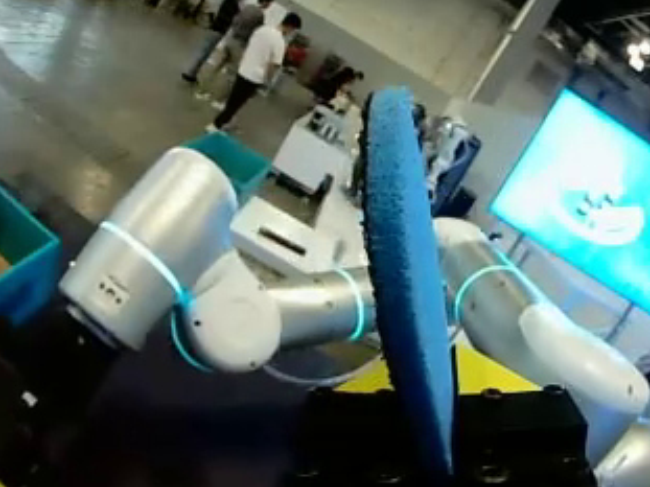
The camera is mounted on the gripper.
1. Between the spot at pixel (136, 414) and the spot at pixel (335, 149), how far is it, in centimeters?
370.9 cm
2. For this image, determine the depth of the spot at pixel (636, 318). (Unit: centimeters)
273.9 cm
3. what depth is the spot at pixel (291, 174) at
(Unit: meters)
4.206 m
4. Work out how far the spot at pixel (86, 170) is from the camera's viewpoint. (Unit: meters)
2.697 m
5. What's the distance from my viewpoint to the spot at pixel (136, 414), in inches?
26.5 in
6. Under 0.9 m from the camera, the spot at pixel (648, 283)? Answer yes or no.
no
